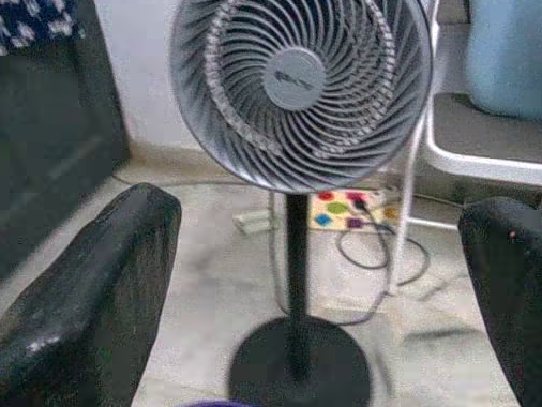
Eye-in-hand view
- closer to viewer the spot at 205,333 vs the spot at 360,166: The spot at 360,166.
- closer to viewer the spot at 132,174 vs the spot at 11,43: The spot at 11,43.
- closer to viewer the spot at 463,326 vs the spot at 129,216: The spot at 129,216.
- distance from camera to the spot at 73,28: 107cm.
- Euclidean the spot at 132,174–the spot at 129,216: 146cm.
